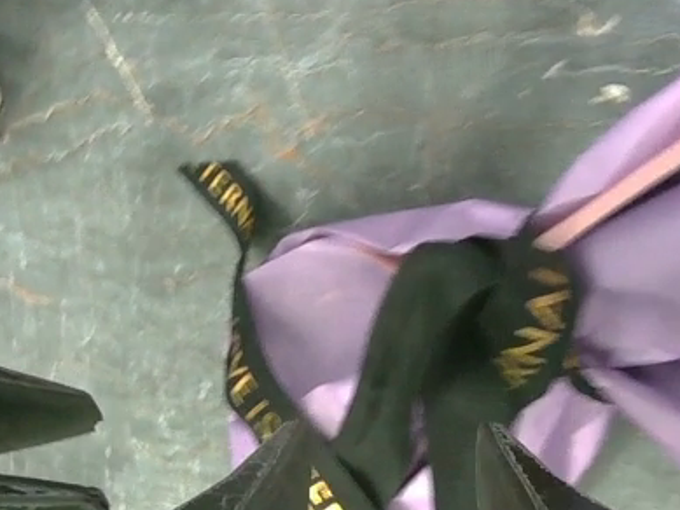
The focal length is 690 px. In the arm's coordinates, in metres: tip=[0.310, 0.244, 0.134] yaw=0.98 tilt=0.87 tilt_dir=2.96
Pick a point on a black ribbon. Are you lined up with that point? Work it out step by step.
Black ribbon: pixel (469, 343)
Going straight down, the gripper lands at: (458, 409)
Error right in the picture: about 0.007 m
Error up in the picture: about 0.019 m
Picture right, in the arm's axes = (cos(yaw), sin(yaw)) = (cos(0.98), sin(0.98)) = (0.557, 0.830)
Picture up, in the arm's axes = (-sin(yaw), cos(yaw)) = (-0.830, 0.557)
Move = error right * picture right + error up * picture up = 0.007 * (0.557, 0.830) + 0.019 * (-0.830, 0.557) = (-0.012, 0.016) m
Target = tip + move = (0.310, 0.244) + (-0.012, 0.016) = (0.298, 0.260) m
Length of the move = sqrt((-0.012)^2 + 0.016^2) = 0.02000 m
Lined up (within 0.02 m)? 0.02000 >= 0.02, so no
